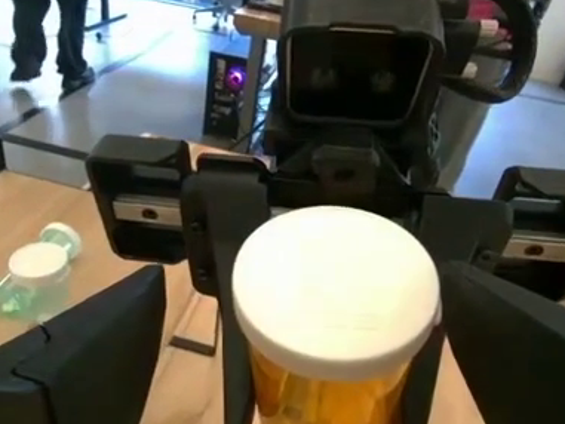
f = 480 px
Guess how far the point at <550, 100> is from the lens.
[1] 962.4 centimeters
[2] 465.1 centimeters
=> 2
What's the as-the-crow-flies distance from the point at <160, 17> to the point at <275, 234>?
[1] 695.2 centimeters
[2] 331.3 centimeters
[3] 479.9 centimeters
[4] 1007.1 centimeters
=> 3
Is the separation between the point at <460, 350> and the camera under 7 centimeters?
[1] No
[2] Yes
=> 1
